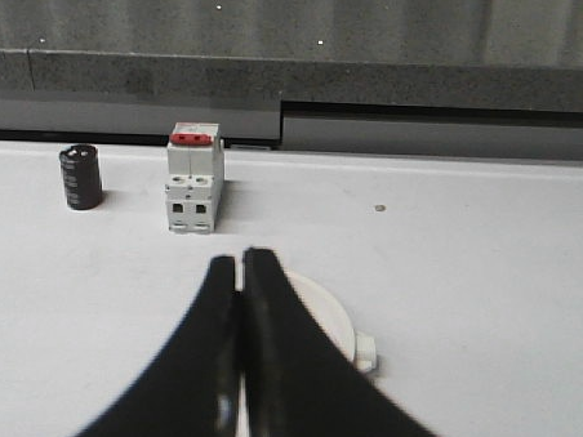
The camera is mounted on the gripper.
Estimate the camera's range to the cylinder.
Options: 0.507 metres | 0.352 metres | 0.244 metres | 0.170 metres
0.507 metres
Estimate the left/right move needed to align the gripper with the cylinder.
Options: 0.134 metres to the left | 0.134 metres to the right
0.134 metres to the left
